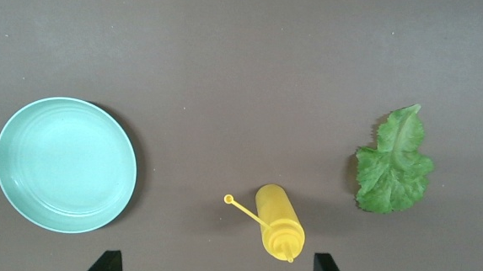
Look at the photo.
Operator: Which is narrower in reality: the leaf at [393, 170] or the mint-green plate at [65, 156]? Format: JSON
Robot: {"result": "leaf"}
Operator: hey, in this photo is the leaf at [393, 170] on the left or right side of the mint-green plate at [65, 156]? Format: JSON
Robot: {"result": "right"}
